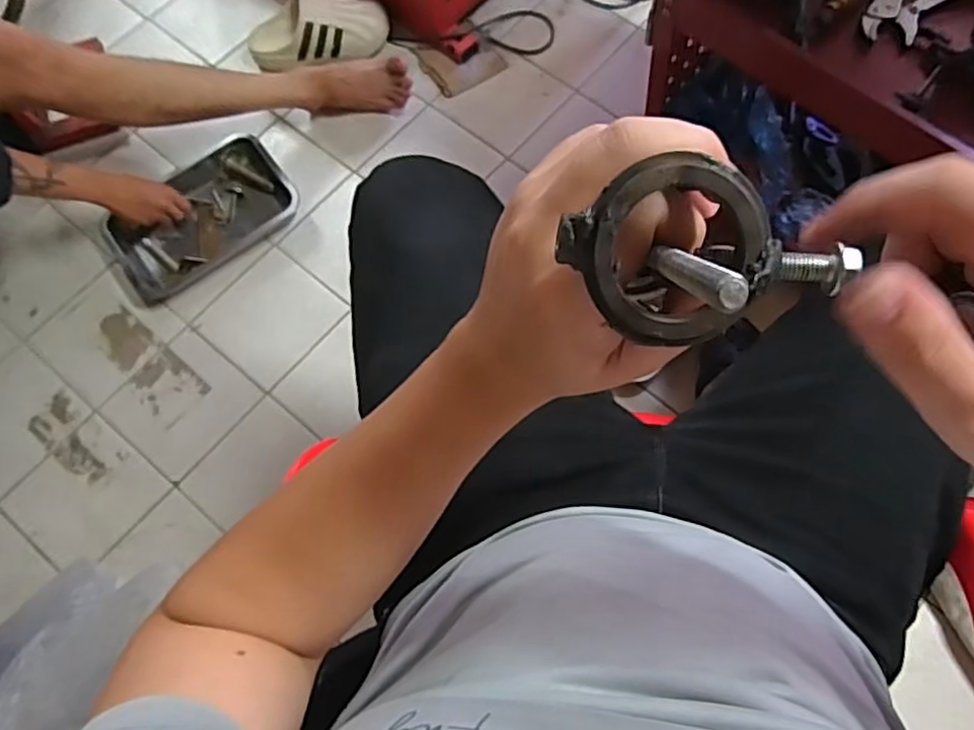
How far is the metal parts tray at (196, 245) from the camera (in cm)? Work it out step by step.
Endpoints: (120, 269), (280, 167)
Real span ~ 33.2 cm
Span in the image = sqrt((280 - 120)**2 + (269 - 167)**2) = 190 px
Focal length ~ 640 px
Depth = focal length * real span / span in the image = 640 * 33.2 / 190 = 111.8 cm
